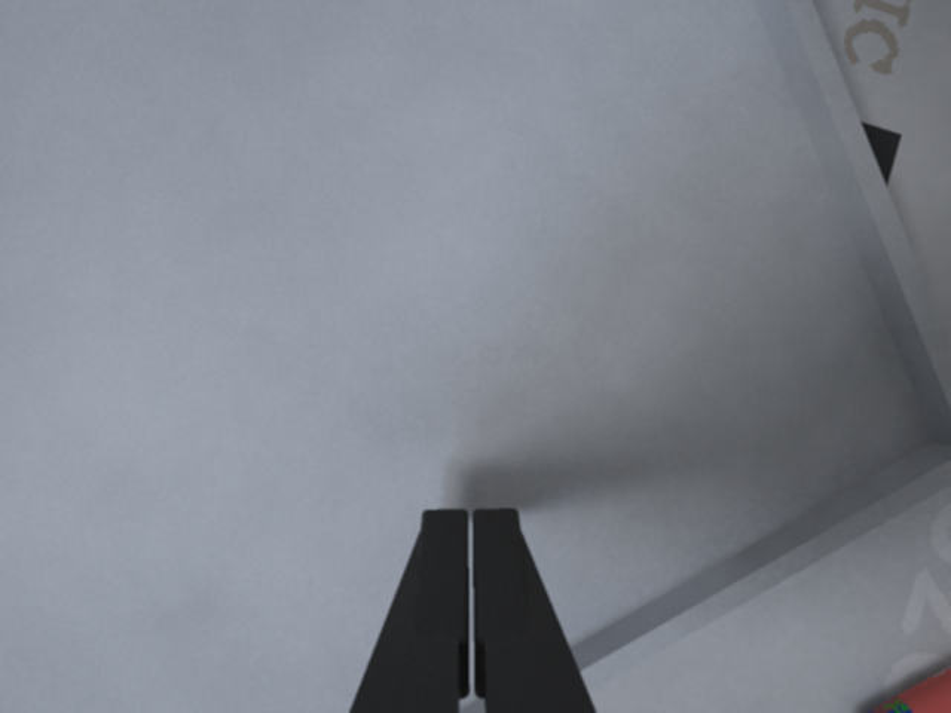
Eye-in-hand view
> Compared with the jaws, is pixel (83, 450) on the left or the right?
left
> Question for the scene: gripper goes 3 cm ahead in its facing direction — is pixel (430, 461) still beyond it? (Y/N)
N
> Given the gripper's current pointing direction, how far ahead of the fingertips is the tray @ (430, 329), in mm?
about 20 mm
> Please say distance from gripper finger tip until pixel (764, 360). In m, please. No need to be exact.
about 0.07 m
